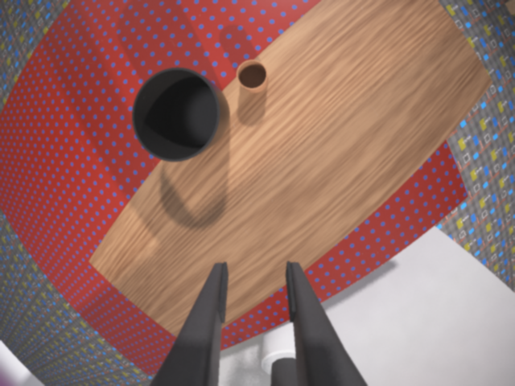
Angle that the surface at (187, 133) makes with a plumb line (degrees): 90
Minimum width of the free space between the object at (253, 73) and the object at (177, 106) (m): 0.020
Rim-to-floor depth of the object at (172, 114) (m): 0.083
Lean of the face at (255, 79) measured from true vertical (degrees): 90
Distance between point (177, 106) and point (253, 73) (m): 0.100
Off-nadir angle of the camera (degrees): 16
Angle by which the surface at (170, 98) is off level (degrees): 82
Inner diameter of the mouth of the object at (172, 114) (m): 0.082
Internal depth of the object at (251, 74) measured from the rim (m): 0.032
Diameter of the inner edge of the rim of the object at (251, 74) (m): 0.030
